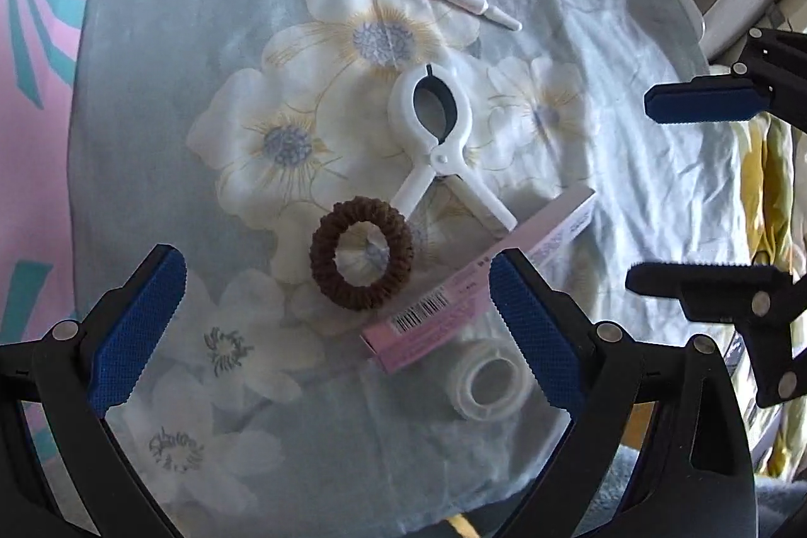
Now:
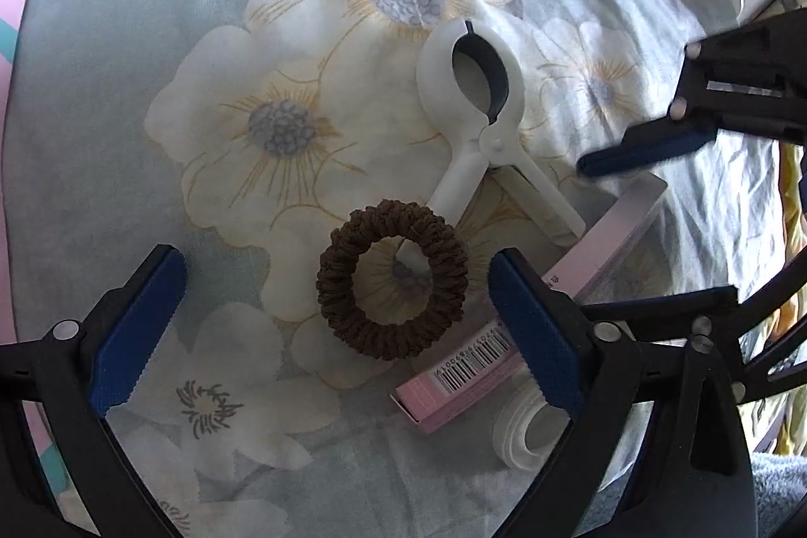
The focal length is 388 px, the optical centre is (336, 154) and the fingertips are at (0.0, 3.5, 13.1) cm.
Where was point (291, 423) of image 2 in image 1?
[288, 362]
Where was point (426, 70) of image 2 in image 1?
[394, 104]
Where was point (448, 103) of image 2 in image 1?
[409, 128]
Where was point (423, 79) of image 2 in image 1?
[392, 110]
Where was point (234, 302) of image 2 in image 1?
[250, 269]
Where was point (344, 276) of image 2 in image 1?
[329, 249]
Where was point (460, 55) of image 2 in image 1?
[422, 91]
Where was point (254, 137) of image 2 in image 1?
[267, 152]
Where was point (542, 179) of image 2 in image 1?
[480, 186]
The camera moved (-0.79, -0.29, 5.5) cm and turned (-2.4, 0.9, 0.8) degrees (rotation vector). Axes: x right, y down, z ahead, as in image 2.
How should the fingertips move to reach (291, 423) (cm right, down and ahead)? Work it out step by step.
Same point in image 1: (288, 362)
Lens distortion: too large to triangulate
Estimated depth: about 11.1 cm
Right of the camera: about -1.6 cm
Down from the camera: about 9.4 cm
Offset = (right, down, depth) - fingertips = (-1.6, 9.4, 11.1) - (0.0, 3.5, 13.1) = (-1.6, 5.9, -2.0) cm
Between the fingers? no
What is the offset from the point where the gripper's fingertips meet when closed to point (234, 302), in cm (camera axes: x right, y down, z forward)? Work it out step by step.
Same point in image 1: (250, 269)
Lens distortion: too large to triangulate
Estimated depth: about 12.2 cm
Right of the camera: about -3.5 cm
Down from the camera: about 5.0 cm
Offset = (right, down, depth) - fingertips = (-3.5, 5.0, 12.2) - (0.0, 3.5, 13.1) = (-3.5, 1.5, -0.9) cm
Between the fingers? maybe
